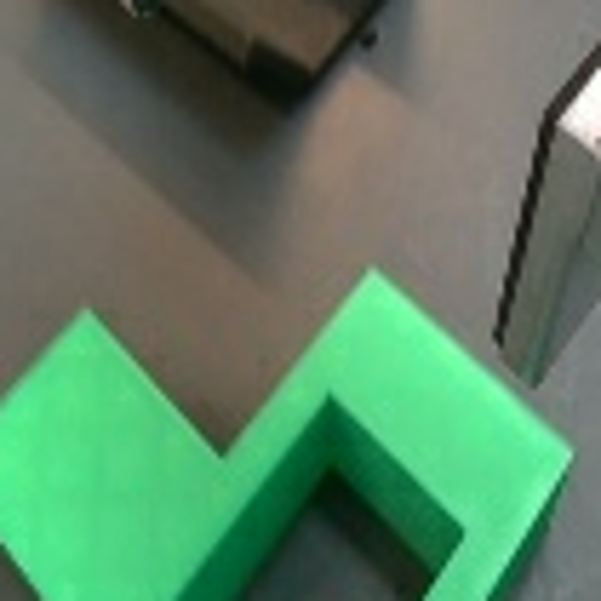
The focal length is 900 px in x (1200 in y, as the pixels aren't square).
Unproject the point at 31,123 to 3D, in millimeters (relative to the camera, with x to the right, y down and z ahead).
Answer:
(-91, -45, 300)

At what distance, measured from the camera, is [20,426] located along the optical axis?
21.7 cm

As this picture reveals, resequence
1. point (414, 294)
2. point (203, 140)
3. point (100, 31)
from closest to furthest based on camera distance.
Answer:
point (414, 294) → point (203, 140) → point (100, 31)

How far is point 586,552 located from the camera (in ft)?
0.747

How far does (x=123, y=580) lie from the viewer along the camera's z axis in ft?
0.652

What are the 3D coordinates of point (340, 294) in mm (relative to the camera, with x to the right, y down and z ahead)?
(12, -1, 264)

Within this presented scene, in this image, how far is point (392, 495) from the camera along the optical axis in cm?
22.3

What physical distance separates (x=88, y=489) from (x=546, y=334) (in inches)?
4.67

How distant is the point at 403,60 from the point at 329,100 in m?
0.029

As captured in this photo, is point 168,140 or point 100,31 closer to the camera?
point 168,140

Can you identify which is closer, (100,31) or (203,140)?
(203,140)

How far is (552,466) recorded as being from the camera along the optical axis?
0.675ft

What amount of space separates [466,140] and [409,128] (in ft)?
0.061

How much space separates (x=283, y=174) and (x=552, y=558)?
0.120 meters

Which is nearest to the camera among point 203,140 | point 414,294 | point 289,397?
point 289,397

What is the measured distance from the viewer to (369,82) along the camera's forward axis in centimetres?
30.0

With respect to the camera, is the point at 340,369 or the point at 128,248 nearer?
the point at 340,369

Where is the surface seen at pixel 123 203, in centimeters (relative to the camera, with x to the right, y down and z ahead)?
(-5.6, -2.3, 28.3)

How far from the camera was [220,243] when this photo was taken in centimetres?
27.5

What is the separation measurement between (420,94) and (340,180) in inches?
1.49

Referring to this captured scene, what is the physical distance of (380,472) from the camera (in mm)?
220

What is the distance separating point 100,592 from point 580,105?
0.136 meters

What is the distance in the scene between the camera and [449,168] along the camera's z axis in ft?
0.927
